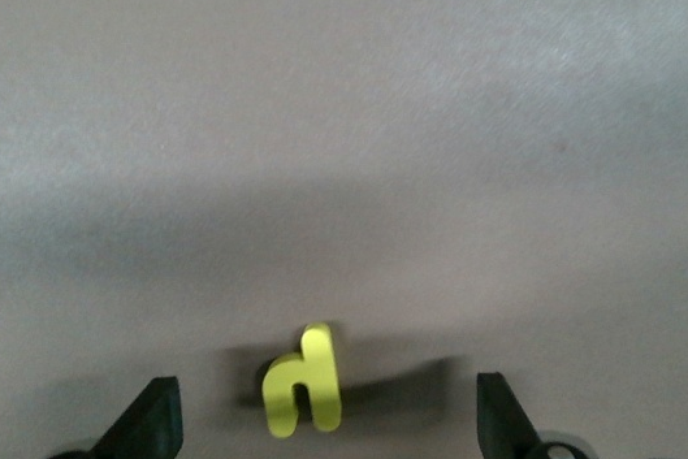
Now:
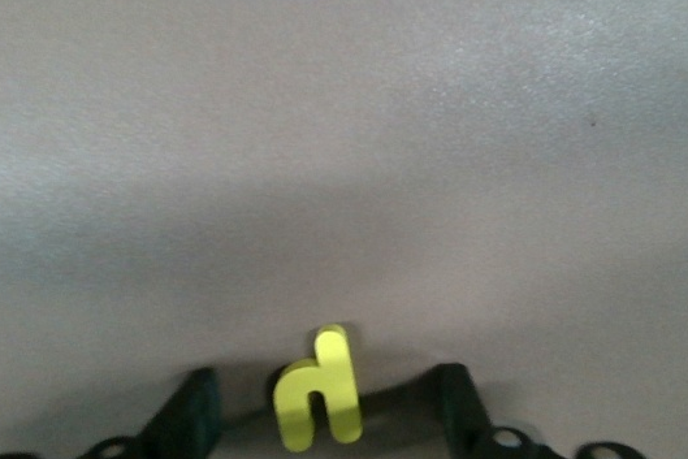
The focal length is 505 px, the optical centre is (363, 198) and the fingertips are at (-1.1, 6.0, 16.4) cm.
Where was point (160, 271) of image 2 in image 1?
[162, 268]
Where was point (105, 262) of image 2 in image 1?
[114, 258]
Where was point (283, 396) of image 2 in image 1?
[270, 387]
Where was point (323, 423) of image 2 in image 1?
[306, 412]
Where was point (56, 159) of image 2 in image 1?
[73, 162]
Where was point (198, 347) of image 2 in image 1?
[193, 339]
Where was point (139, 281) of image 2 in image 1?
[144, 276]
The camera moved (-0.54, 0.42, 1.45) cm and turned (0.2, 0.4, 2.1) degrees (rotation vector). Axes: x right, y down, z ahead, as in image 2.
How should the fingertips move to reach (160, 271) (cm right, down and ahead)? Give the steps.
Match in image 1: (162, 268)
Lens distortion: small
Corrected for the turn = (162, 268) rotated by (-0.2, -0.4, -2.1) degrees = (161, 277)
Disparity in y = 277 - 271 = 6 px, too small to triangulate
Estimated depth ≈ 14.7 cm
Right of the camera = (x - centre x) · depth / focal length = (160 - 363) · 14.7 / 505 = -5.9 cm
Down from the camera = (y - centre y) · depth / focal length = (271 - 198) · 14.7 / 505 = 2.1 cm
Offset = (right, down, depth) - fingertips = (-5.9, 2.1, 14.7) - (-1.1, 6.0, 16.4) = (-4.8, -3.9, -1.7) cm
Between the fingers? no
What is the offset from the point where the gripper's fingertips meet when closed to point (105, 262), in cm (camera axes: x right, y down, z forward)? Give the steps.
Match in image 1: (114, 258)
Lens distortion: small
Corrected for the turn = (114, 258) rotated by (-0.2, -0.4, -2.1) degrees = (112, 269)
Disparity in x = 112 - 105 = 7 px, too small to triangulate
Estimated depth ≈ 14.7 cm
Right of the camera = (x - centre x) · depth / focal length = (105 - 363) · 14.7 / 505 = -7.5 cm
Down from the camera = (y - centre y) · depth / focal length = (262 - 198) · 14.7 / 505 = 1.9 cm
Offset = (right, down, depth) - fingertips = (-7.5, 1.9, 14.7) - (-1.1, 6.0, 16.4) = (-6.4, -4.1, -1.7) cm
Between the fingers? no
